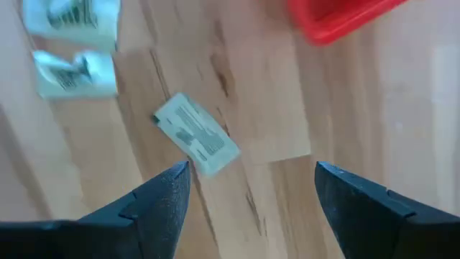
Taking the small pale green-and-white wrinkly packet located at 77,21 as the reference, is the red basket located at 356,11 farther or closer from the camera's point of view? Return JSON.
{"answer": "closer"}

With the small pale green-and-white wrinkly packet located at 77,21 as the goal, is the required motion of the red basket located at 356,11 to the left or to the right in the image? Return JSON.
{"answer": "left"}

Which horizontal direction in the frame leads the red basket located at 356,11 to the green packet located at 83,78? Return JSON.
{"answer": "left"}

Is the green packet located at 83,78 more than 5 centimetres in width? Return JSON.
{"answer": false}

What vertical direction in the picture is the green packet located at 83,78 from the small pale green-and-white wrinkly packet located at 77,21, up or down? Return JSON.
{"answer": "down"}

